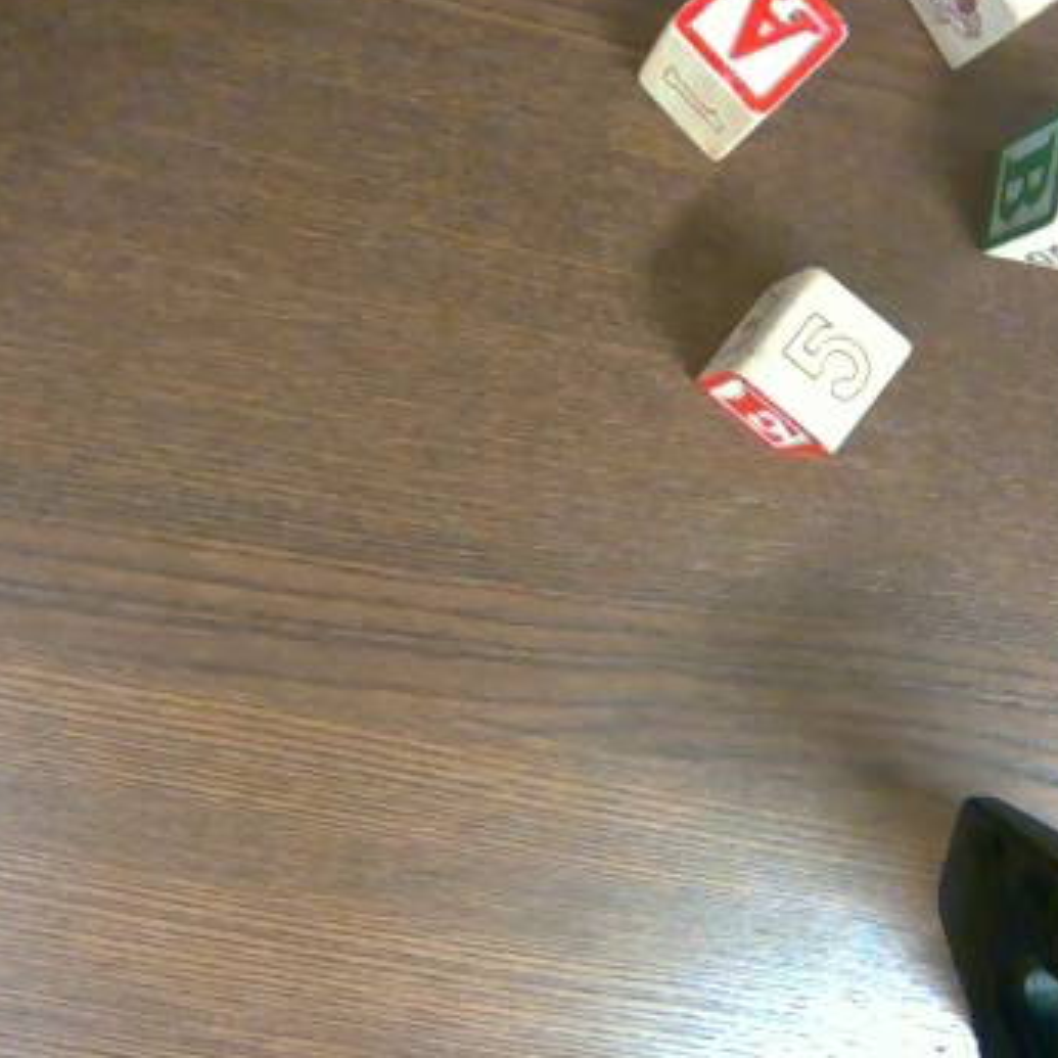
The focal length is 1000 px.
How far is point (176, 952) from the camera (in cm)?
24.1
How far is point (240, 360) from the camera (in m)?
0.24
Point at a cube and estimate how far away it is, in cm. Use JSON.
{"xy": [811, 357], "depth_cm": 21.9}
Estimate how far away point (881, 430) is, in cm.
25.3
